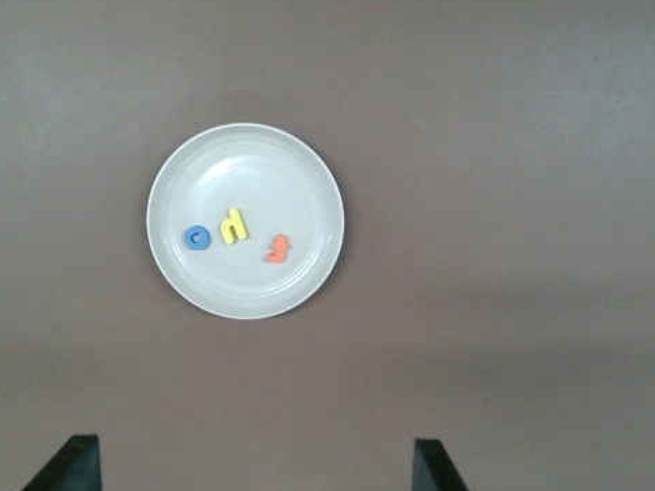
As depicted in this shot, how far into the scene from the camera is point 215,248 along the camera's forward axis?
552mm

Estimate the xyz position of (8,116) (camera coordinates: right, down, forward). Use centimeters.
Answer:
(-32.8, -13.3, 52.8)

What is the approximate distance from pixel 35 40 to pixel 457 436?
2.016 ft

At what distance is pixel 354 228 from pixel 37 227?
13.19 inches

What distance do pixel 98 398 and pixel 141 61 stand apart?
36.7 cm

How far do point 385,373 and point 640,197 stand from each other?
1.067ft

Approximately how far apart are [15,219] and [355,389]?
0.41 metres

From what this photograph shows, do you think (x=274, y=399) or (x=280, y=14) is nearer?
(x=280, y=14)

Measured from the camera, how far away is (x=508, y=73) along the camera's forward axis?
21.60 inches

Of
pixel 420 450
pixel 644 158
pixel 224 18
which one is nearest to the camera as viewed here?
pixel 420 450

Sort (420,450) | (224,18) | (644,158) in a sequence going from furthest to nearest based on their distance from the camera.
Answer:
(644,158), (224,18), (420,450)

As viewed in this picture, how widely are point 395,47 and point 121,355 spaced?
1.427ft

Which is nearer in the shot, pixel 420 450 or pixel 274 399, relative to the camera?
pixel 420 450

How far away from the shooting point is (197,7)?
0.52m

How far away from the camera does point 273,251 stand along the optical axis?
0.56 meters

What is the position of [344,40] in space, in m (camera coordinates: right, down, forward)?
(0.016, -0.204, 0.536)

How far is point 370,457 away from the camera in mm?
600

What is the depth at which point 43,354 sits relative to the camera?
566 mm

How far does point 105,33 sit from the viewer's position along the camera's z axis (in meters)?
0.52

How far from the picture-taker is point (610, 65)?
1.815ft

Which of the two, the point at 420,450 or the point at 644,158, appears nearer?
the point at 420,450

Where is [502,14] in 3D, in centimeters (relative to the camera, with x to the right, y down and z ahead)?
(17.3, -22.9, 54.0)

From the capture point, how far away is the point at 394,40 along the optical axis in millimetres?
538
